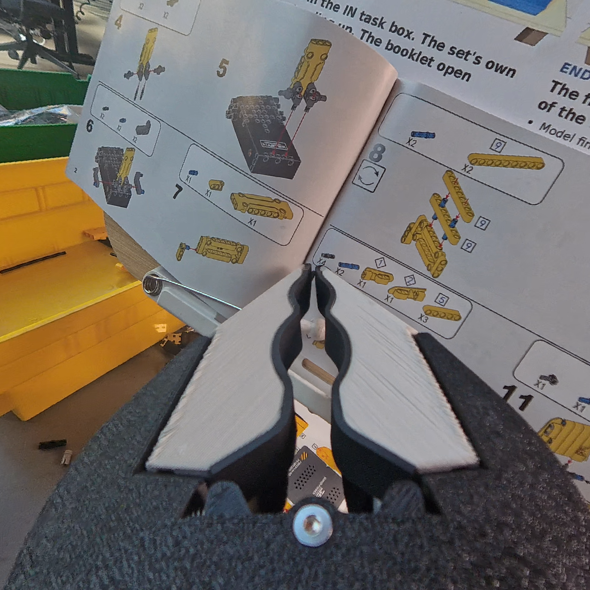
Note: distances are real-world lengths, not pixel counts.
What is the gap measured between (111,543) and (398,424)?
53 mm

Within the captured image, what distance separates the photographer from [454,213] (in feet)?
0.450

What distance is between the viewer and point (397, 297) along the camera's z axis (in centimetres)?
14.7

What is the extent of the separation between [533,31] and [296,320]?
141mm

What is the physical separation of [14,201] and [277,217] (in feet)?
1.170

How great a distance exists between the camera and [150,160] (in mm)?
189

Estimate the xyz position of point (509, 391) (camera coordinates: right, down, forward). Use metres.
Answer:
(0.087, 0.039, 0.132)

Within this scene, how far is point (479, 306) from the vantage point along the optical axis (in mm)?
135

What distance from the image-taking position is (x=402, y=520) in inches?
1.97

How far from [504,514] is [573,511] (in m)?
0.012

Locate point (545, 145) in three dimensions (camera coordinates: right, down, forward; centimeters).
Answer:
(9.4, -5.6, 12.4)

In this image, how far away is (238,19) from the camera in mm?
152

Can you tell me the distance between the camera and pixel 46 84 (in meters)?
0.606

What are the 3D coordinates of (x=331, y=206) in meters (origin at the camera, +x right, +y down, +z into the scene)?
(0.018, -0.040, 0.156)

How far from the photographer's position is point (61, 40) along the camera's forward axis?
128.69 inches

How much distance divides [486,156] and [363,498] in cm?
24.0

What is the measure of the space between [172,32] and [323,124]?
0.100 m

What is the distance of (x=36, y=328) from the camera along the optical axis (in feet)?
0.729
